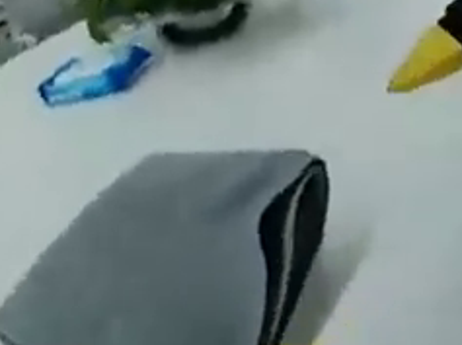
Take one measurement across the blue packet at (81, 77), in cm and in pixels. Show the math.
True size ≈ 19.4 cm
Opposite edges: (37, 88), (151, 60)
Size in pixels = √((151 - 37)² + (88 - 60)²) = 117 px
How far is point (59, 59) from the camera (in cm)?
90.4
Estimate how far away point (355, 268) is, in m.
0.247
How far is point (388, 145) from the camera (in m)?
0.335
